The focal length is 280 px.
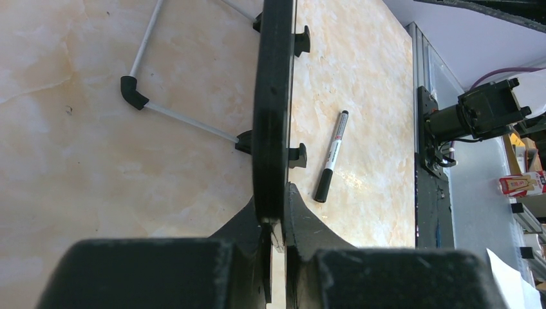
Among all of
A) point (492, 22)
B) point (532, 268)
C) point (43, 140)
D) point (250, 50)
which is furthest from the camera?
point (532, 268)

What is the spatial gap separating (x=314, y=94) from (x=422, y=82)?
1.280 feet

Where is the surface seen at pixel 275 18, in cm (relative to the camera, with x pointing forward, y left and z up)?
(6.2, 0.0, 3.0)

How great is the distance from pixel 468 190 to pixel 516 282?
0.835ft

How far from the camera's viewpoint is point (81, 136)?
180mm

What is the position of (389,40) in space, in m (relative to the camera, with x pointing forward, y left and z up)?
(0.564, -0.229, 0.232)

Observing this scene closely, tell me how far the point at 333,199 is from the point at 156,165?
0.198 m

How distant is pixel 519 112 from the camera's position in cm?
41.2

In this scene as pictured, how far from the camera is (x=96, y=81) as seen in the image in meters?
0.195

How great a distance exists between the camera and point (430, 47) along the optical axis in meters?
0.728

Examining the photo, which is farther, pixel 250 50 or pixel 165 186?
pixel 250 50

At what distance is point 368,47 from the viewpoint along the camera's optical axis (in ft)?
1.618

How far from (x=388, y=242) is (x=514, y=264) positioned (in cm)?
54.6

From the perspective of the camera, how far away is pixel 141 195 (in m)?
0.194

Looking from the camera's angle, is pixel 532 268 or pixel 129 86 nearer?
pixel 129 86

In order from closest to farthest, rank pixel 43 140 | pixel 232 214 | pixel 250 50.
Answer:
1. pixel 43 140
2. pixel 232 214
3. pixel 250 50

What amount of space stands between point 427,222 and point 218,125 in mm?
384

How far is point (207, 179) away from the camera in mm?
229

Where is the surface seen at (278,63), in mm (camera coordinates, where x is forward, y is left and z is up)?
(60, 0, 20)

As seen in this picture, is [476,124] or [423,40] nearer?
[476,124]

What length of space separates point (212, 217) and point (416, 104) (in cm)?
50.0

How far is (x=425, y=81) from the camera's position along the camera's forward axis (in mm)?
632

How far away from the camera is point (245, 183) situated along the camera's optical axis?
0.826ft
